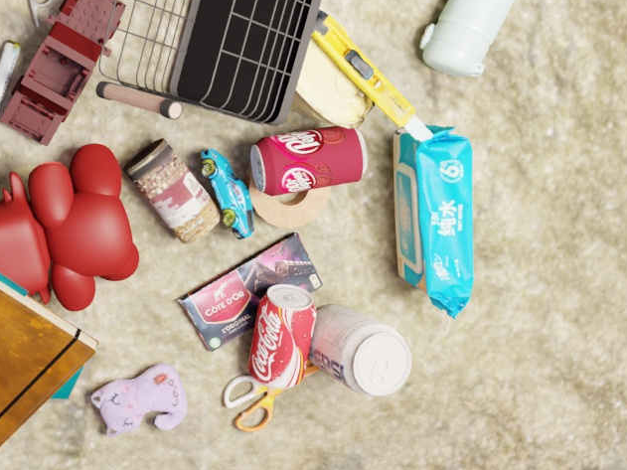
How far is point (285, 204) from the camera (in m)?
1.003
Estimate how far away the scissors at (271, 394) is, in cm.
105.7
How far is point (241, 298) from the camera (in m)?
1.024
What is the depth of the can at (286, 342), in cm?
101.0
